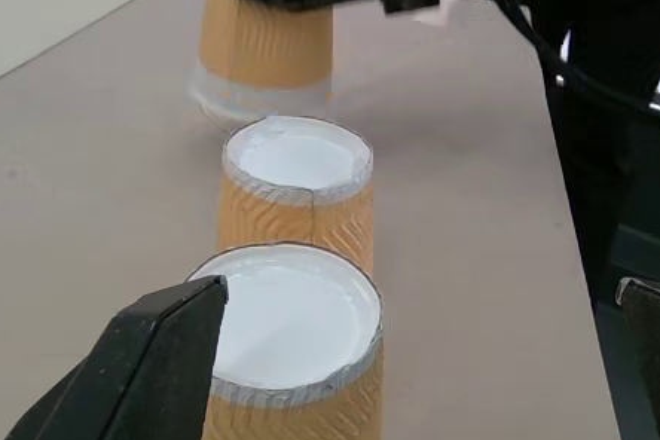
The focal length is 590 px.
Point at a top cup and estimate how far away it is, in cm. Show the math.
Location: (265, 58)
Endpoints: (204, 12), (332, 26)
Size in the image = √((332 − 204)² + (26 − 12)²) = 129 px
True size ≈ 6.7 cm
Depth = focal length × true size / size in the image = 590 × 6.7 / 129 = 30.6 cm
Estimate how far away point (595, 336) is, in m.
0.272
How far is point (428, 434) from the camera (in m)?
0.222
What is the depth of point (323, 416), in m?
0.134
